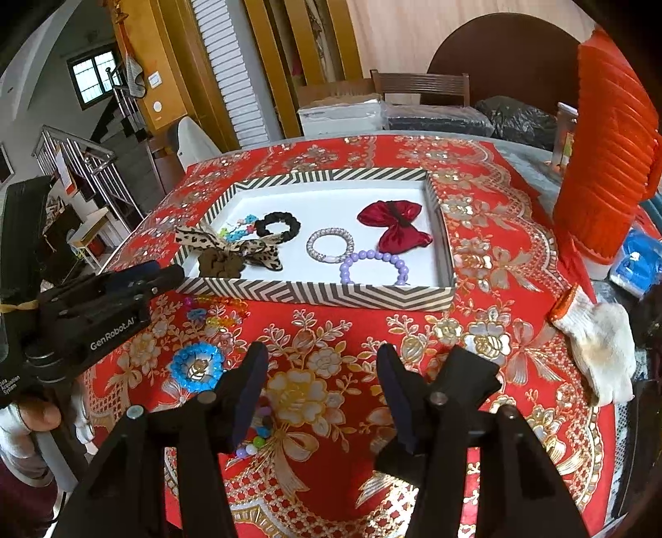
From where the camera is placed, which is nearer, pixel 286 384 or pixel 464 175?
pixel 286 384

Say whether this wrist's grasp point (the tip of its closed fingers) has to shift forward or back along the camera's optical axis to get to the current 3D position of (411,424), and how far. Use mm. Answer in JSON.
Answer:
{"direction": "back", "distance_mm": 62}

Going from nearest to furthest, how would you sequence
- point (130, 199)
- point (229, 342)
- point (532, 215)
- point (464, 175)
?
point (229, 342), point (532, 215), point (464, 175), point (130, 199)

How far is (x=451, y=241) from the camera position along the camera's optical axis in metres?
0.27

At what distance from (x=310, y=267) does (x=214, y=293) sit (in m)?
0.12

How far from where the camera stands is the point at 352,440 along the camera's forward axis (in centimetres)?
16.2

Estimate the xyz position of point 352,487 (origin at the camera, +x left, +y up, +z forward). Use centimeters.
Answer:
(-2.3, -14.6, 13.7)

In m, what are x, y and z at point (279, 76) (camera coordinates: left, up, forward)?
(0.182, 0.941, 0.862)

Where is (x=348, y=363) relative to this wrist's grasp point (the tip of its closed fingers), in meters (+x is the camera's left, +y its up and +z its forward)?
(-0.023, -0.031, 0.076)

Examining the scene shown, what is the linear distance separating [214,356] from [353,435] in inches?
5.87

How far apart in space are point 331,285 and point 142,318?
0.15 m

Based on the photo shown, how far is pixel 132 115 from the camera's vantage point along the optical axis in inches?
89.59

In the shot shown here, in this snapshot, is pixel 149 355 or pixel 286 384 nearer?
pixel 286 384

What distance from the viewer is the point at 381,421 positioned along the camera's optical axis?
0.547 feet

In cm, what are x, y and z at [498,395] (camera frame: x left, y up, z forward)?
(-14.5, -9.1, 15.3)

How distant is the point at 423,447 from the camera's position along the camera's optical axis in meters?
0.06

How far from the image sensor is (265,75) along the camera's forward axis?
976 millimetres

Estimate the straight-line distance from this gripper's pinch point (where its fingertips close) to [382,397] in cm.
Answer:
8.7

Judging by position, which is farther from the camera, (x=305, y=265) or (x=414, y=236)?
(x=305, y=265)

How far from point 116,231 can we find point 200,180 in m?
2.40

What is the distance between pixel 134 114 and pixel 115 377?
406.8 centimetres

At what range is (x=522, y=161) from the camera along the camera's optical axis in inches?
15.69

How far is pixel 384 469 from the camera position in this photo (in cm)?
12.5

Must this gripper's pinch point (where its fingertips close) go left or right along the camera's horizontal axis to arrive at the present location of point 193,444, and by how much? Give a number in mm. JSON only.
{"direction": "left", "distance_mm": 36}

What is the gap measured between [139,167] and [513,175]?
3.59m

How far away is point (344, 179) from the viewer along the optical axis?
0.37 m

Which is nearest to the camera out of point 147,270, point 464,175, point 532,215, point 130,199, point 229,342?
point 147,270
